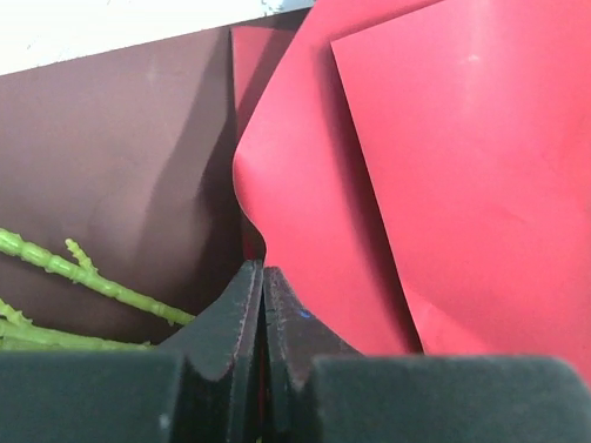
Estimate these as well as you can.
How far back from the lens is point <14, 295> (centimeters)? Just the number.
15.5
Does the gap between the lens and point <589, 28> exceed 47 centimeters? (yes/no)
no
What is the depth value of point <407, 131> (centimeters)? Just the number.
18.3
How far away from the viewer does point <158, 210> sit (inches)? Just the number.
7.0
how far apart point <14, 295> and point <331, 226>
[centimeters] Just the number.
11.7
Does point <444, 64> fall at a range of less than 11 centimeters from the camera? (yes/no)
no
